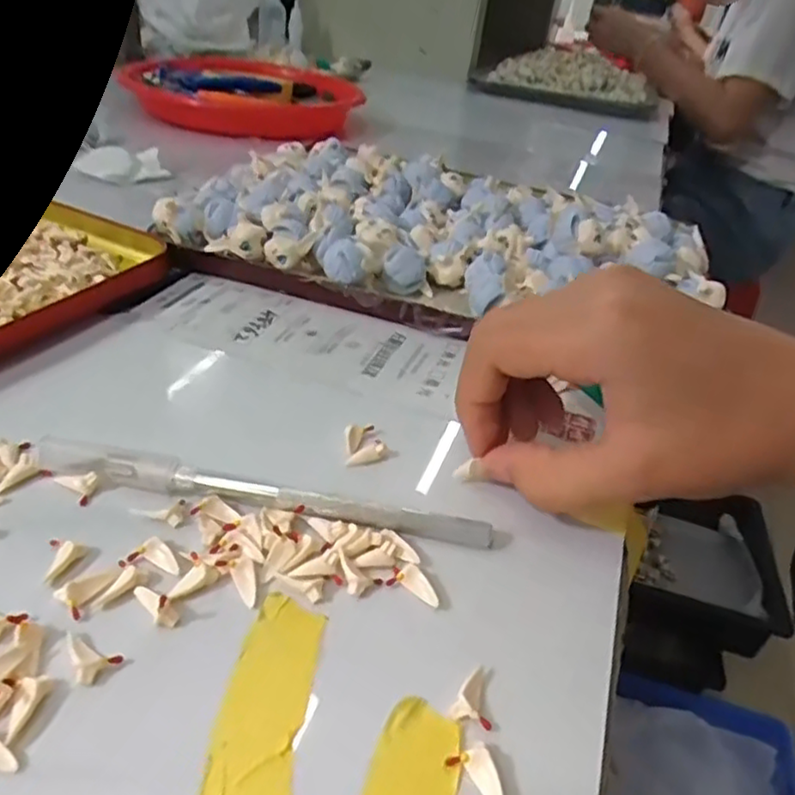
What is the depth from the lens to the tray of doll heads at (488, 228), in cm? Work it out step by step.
Opposite edges: (181, 197), (752, 316)
Real size across the view ≈ 34.9 cm
Apparent size = √((752 - 181)² + (316 - 197)²) = 583 px
Focal length ≈ 680 px
Depth = focal length × real size / apparent size = 680 × 34.9 / 583 = 40.7 cm
